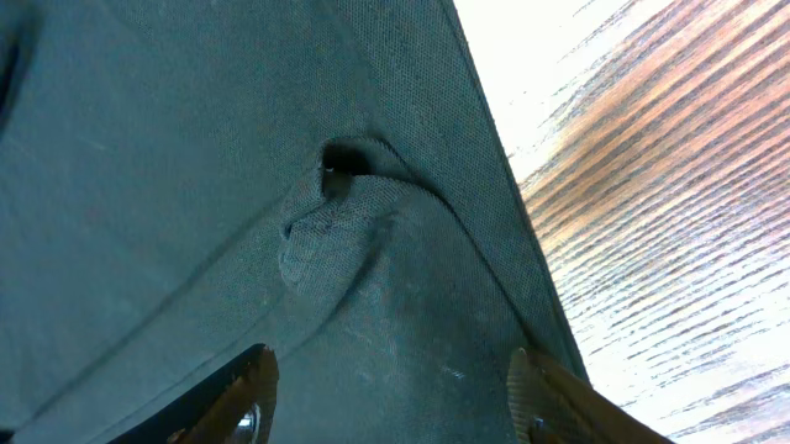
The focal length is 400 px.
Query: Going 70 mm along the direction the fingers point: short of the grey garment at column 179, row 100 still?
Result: yes
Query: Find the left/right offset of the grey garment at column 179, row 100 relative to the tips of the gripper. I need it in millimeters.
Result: 91 mm left
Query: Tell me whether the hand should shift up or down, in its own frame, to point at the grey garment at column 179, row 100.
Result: up
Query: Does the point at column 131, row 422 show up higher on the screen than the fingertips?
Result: no
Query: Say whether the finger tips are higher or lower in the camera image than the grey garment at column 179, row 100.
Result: lower
